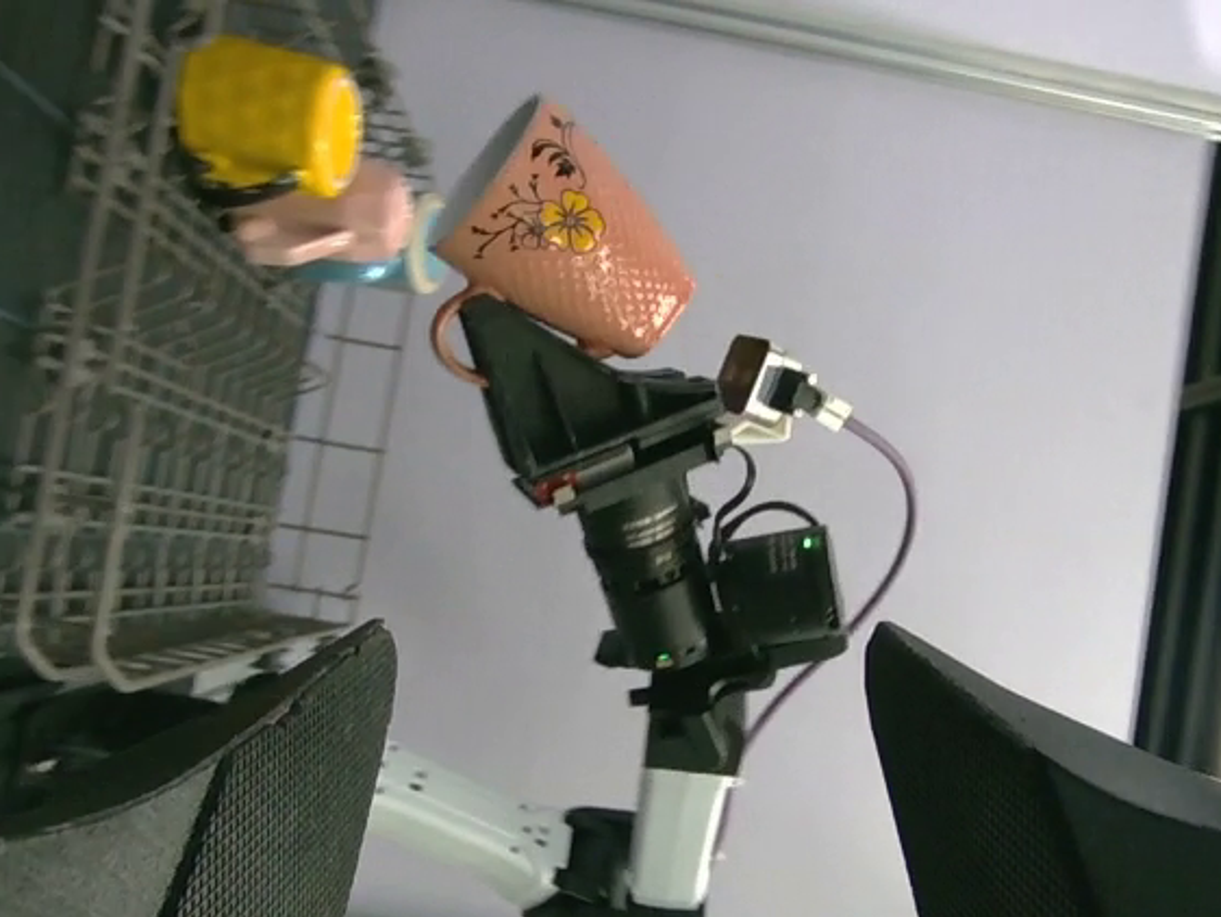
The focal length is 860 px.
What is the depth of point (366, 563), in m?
0.86
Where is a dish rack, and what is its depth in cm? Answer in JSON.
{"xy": [170, 353], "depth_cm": 56.7}
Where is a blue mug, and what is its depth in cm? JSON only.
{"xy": [416, 270], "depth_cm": 70.5}
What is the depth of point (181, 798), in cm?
7.9
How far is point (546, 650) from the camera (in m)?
0.87
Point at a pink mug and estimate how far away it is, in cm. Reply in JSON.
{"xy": [546, 229], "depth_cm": 33.0}
